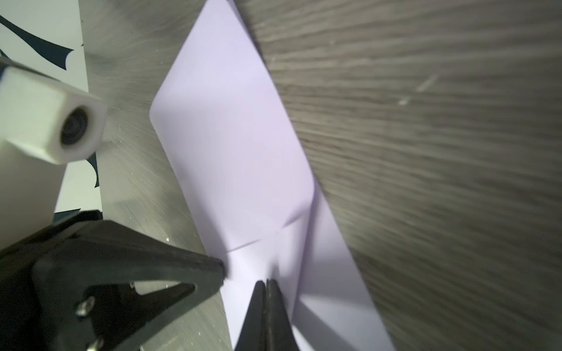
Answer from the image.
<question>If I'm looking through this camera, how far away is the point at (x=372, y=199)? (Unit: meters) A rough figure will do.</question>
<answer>0.06 meters.</answer>
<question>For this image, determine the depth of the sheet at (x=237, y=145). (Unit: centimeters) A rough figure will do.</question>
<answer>10 centimeters.</answer>
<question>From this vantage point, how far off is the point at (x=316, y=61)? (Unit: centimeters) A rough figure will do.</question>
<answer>7 centimeters.</answer>
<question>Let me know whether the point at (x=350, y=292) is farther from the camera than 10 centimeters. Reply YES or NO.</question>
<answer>NO.</answer>
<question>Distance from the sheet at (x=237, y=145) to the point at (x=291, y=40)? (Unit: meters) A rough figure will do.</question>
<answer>0.05 meters.</answer>
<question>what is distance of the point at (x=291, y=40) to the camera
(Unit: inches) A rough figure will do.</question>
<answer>3 inches.</answer>
